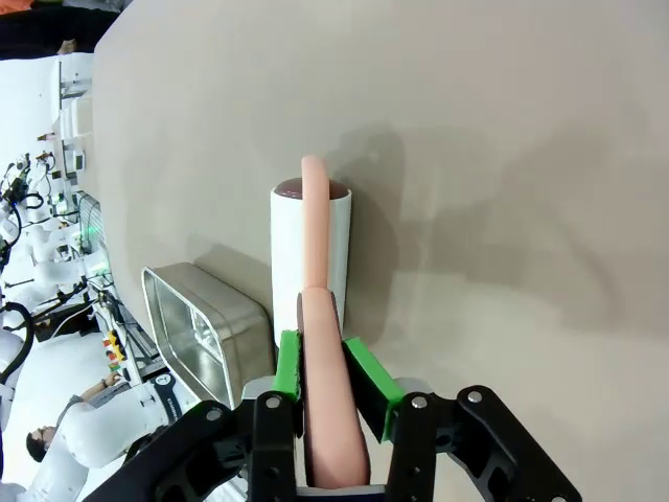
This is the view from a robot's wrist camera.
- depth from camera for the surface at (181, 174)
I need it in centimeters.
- Around 38.1 cm
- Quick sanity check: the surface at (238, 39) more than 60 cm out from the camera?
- No
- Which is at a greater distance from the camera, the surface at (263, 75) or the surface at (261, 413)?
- The surface at (263, 75)
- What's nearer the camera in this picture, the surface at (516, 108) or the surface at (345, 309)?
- The surface at (516, 108)
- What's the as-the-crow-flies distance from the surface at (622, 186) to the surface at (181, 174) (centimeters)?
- Around 38.9 cm
